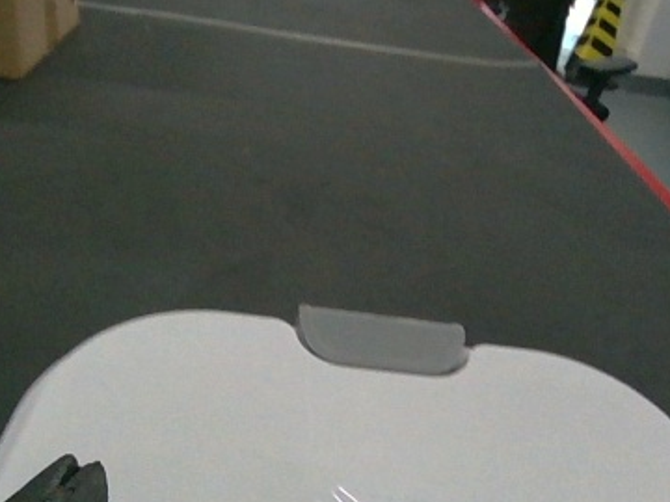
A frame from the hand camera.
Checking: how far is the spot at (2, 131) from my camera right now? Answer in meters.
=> It's roughly 0.774 m from the lens.
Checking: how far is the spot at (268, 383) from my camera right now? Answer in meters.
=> It's roughly 0.252 m from the lens.
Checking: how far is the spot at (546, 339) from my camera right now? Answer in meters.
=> It's roughly 0.610 m from the lens.
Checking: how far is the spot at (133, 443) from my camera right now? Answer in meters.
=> It's roughly 0.221 m from the lens.
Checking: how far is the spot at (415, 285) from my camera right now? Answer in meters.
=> It's roughly 0.654 m from the lens.
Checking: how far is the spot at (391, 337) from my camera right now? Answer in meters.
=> It's roughly 0.283 m from the lens.
